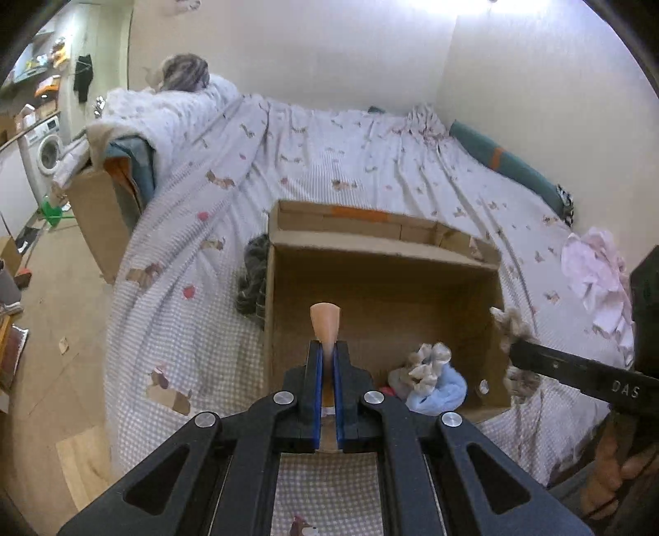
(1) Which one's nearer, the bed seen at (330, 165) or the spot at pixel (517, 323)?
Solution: The spot at pixel (517, 323) is closer to the camera.
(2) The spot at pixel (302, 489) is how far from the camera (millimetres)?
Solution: That's 201 millimetres.
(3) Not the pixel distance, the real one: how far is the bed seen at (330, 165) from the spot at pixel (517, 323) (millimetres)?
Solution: Roughly 683 millimetres.
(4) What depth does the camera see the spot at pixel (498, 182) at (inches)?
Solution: It's about 37.5 inches away.
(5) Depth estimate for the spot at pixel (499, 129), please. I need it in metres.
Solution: Close to 0.990 metres.
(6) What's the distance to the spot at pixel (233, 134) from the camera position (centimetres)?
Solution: Looks like 63.0 centimetres.
